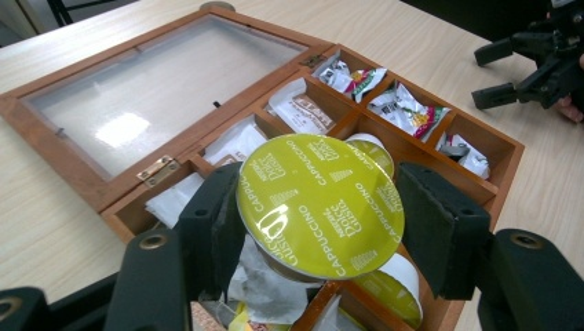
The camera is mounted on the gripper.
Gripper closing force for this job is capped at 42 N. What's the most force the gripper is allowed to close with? The gripper's closing force is capped at 42 N.
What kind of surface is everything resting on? A light wood-grain tabletop
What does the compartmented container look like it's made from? Brown wood
Looking at this photo, is pixel (201, 211) farther from the camera than pixel (141, 213)? Yes or no? no
Work out how far the box at (171, 104) is from the camera's viewpoint. (Unit: centimetres) 29.7cm
What is the depth value of pixel (360, 171), in centimetres? 10.1cm
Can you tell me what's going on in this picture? A black gripper holds a green-lidded cappuccino capsule above an open, divided wooden box containing more capsules and small packets, with another black gripper at the upper right.
From the camera's point of view, is pixel (412, 298) or pixel (98, 115) farther away? pixel (98, 115)
